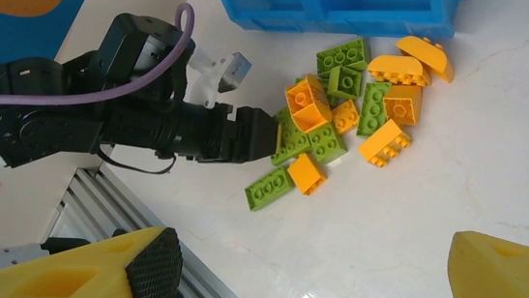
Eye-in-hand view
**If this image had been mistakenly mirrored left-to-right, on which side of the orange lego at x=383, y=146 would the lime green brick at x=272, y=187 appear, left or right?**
Right.

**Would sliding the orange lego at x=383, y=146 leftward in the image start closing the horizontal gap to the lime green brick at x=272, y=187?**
Yes.

